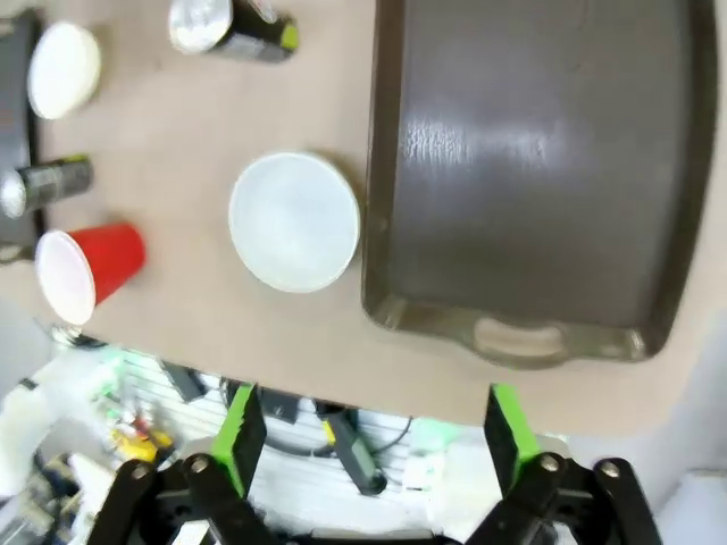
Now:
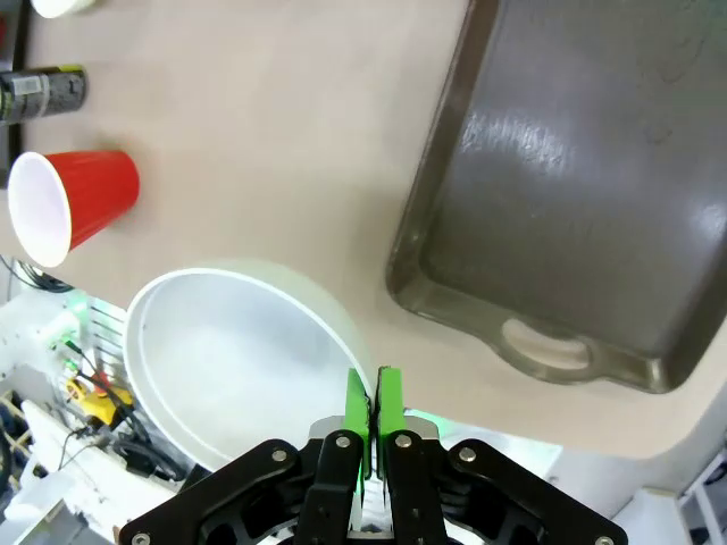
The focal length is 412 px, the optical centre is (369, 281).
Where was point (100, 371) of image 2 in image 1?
[140, 417]
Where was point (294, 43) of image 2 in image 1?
[245, 116]
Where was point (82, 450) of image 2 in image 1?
hidden
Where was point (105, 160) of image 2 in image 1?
[114, 231]
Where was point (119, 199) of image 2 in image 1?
[130, 263]
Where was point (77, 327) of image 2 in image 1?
[115, 380]
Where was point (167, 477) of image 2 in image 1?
hidden
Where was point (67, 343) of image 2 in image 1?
[107, 395]
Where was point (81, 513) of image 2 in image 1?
out of view
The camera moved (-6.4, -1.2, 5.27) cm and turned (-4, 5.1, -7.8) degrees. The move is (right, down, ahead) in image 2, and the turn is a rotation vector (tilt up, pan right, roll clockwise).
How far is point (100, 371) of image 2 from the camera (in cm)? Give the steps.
Same point in image 1: (140, 417)
Lens distortion: too large to triangulate
Estimated depth ≈ 67.6 cm
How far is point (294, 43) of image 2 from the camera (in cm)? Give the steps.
Same point in image 1: (245, 116)
Lens distortion: too large to triangulate
Estimated depth ≈ 27.0 cm
